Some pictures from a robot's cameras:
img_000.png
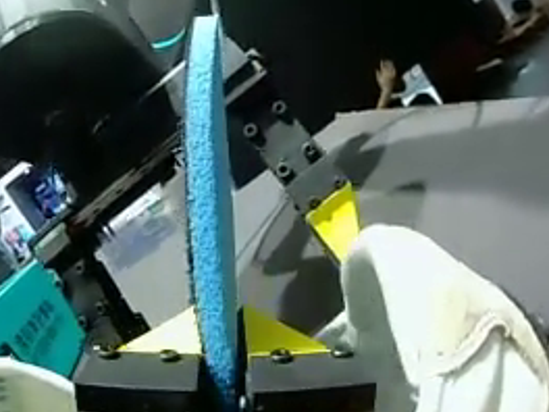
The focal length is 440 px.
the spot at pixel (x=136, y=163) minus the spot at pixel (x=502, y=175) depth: -13.6 centimetres
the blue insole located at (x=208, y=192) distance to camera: 9.1 centimetres
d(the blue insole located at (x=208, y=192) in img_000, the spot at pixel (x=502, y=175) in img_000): 29.8 centimetres
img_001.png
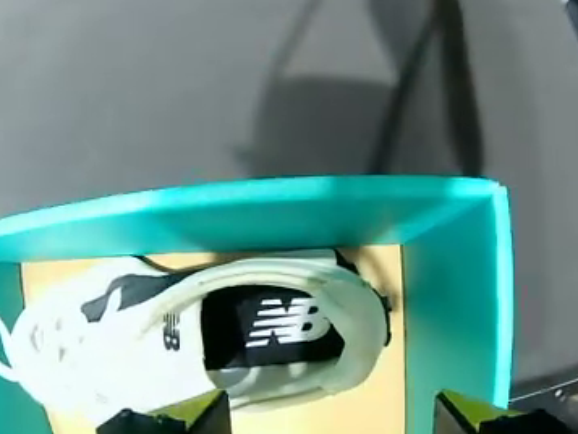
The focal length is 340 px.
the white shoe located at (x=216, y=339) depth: 20.2 centimetres
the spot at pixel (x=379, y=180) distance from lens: 12.4 centimetres
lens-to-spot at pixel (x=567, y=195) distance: 26.1 centimetres
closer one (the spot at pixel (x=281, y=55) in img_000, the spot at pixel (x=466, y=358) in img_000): the spot at pixel (x=466, y=358) in img_000
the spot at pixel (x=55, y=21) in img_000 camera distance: 11.3 centimetres
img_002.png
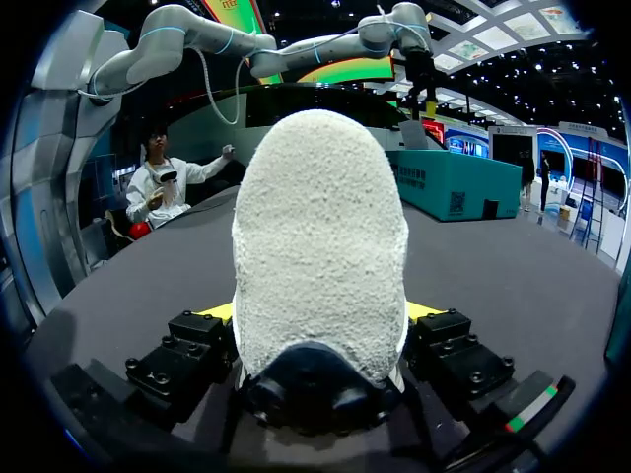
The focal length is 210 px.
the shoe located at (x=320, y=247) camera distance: 6.2 centimetres
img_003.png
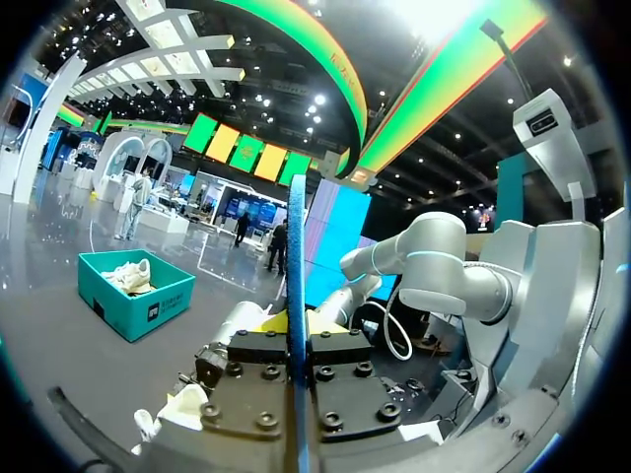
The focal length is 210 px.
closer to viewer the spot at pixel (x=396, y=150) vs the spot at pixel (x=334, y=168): the spot at pixel (x=396, y=150)
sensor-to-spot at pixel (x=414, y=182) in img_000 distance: 42.2 centimetres
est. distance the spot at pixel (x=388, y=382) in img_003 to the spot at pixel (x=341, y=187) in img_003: 223.8 centimetres
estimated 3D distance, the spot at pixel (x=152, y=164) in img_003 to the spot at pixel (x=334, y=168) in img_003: 582.0 centimetres
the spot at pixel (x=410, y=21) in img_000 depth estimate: 236.9 centimetres
